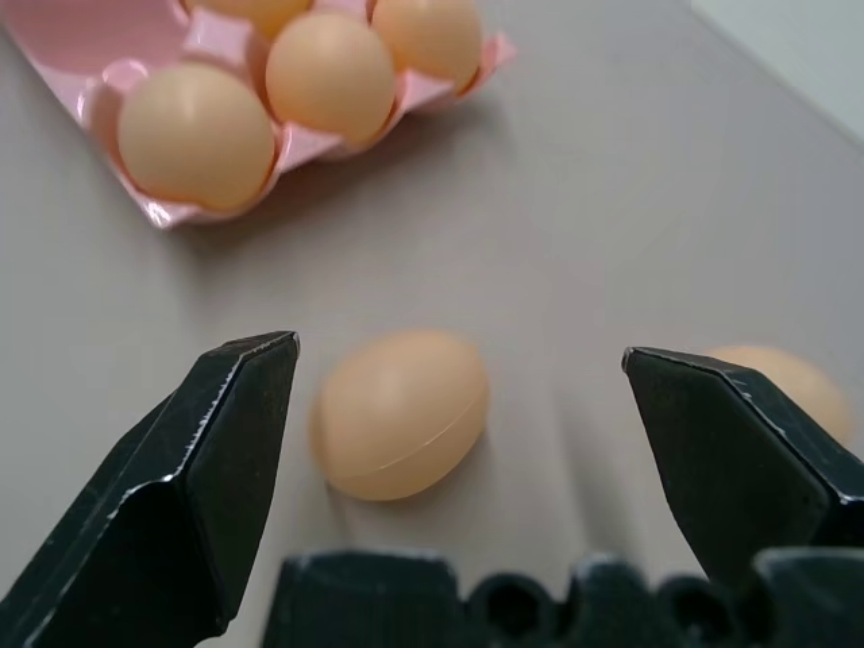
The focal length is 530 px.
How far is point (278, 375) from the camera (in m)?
0.089
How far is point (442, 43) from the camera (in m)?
0.173
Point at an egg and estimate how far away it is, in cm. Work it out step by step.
Location: (397, 417)
Opposite edges: (316, 461), (483, 368)
Span in pixels = √((483 - 316)² + (461 - 368)²) = 191 px
Actual span ≈ 4.5 cm
Distance = focal length × actual span / span in pixels = 530 × 4.5 / 191 = 12.5 cm
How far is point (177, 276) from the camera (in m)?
0.153
